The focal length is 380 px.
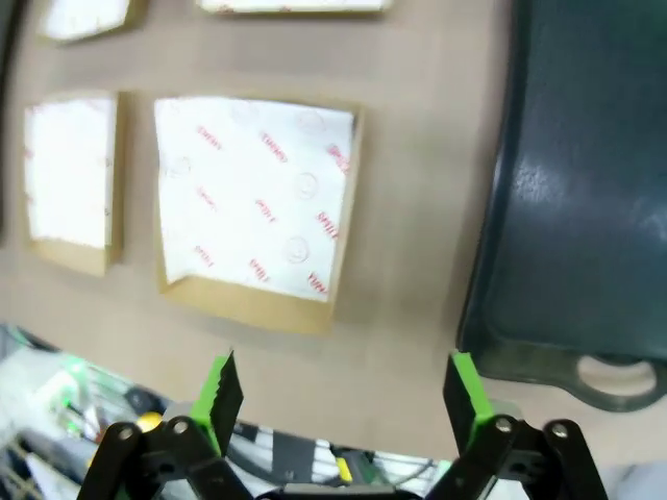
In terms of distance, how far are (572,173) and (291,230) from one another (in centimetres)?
19.2

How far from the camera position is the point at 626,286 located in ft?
0.699

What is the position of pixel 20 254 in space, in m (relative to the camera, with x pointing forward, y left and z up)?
(0.323, 0.357, 0.004)

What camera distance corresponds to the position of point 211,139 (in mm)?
239

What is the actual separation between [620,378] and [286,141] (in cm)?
30.9

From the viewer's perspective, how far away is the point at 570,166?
0.665ft

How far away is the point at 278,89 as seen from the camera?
9.18 inches

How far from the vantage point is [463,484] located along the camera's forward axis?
80 mm

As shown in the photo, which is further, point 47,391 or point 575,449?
point 47,391

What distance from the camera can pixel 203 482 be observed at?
3.22 inches

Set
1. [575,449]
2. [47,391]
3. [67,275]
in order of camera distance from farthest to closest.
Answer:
[47,391] → [67,275] → [575,449]

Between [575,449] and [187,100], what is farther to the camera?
[187,100]

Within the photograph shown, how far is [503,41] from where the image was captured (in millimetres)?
197

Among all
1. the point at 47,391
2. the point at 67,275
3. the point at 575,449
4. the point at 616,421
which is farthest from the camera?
the point at 47,391

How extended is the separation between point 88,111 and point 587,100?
0.382 metres

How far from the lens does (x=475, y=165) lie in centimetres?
22.3

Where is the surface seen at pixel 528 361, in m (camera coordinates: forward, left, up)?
(0.230, -0.133, -0.071)

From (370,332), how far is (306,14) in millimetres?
227

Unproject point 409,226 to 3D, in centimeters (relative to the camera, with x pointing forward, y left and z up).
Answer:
(24.1, -4.8, 2.1)

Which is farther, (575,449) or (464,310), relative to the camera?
(464,310)

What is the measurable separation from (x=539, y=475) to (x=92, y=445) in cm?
72.7

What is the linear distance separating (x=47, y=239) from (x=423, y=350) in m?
0.365

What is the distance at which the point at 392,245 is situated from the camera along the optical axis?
0.246m
